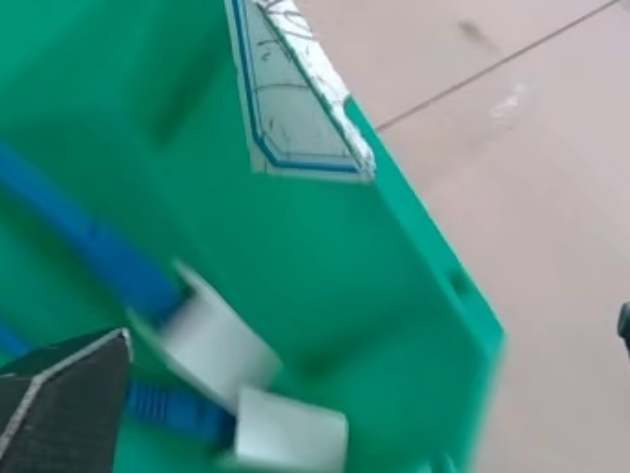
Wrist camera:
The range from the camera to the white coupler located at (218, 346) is 205 mm.
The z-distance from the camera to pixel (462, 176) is 332 mm.
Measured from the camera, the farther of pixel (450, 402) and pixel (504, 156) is pixel (504, 156).
